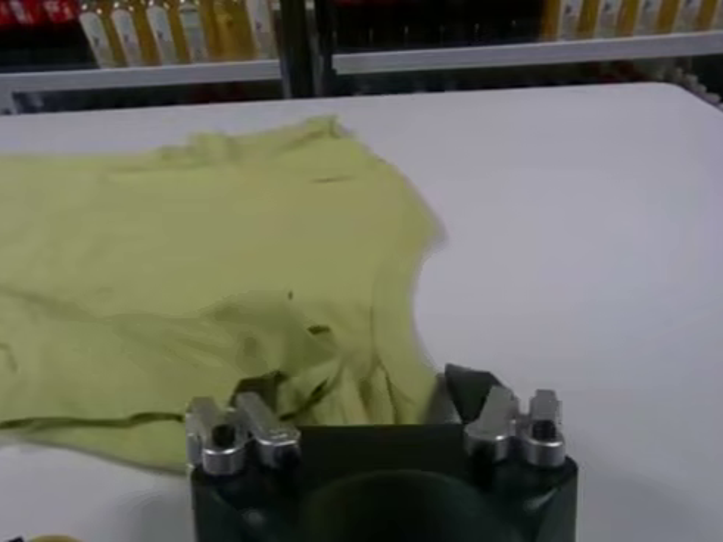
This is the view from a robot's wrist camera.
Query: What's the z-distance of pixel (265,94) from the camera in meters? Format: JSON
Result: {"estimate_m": 1.230}
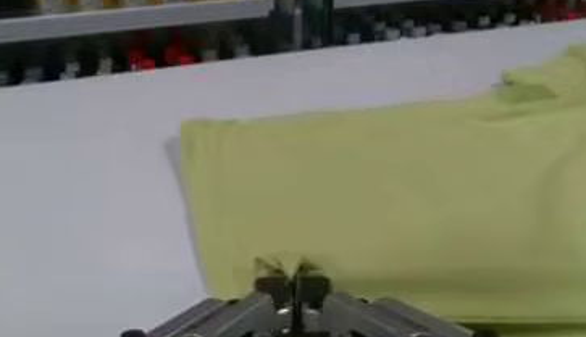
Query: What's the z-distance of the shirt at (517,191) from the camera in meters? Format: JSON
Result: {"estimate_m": 0.340}
